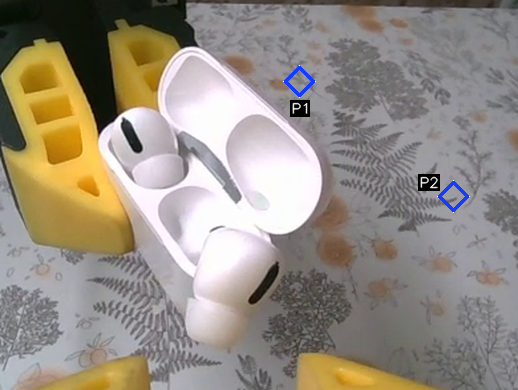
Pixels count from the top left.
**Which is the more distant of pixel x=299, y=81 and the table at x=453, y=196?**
pixel x=299, y=81

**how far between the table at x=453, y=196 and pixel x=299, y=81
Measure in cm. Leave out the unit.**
19.9

